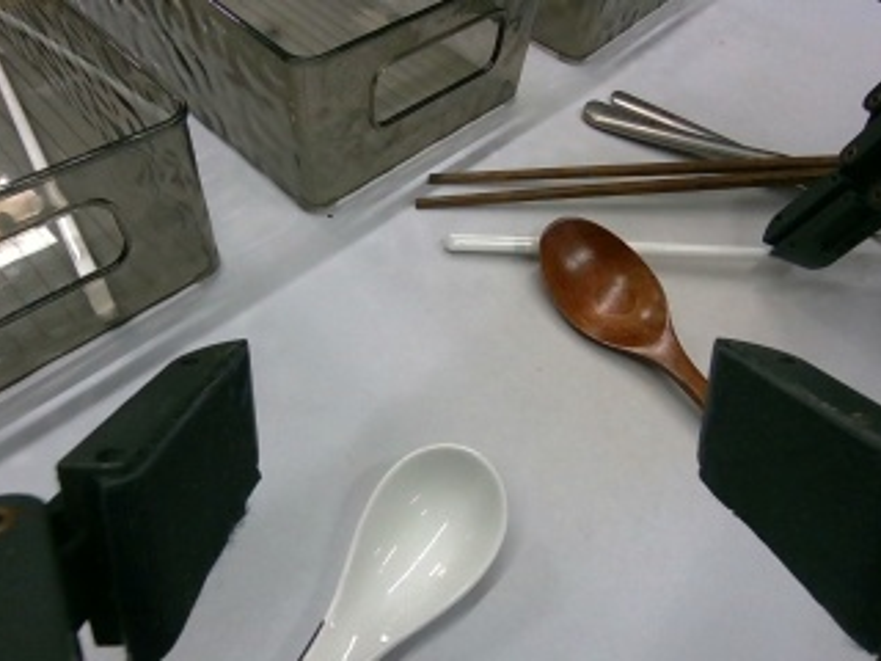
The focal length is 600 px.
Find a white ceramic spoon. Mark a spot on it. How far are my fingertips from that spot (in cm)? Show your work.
Where the fingertips would meet: pixel (482, 370), depth ~ 11.4 cm
White ceramic spoon: pixel (411, 549), depth ~ 18.5 cm
Ahead = object depth - fingertip depth = 18.5 - 11.4 = 7.1 cm
Right of the fingertips ~ -1.6 cm
Down from the fingertips ~ 6.0 cm
Straight-line distance = sqrt(ahead**2 + right**2 + down**2) = sqrt(7.1**2 + (-1.6)**2 + 6.0**2) = 9.4 cm
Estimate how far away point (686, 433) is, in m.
0.23
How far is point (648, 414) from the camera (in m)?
0.23
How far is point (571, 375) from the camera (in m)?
0.24
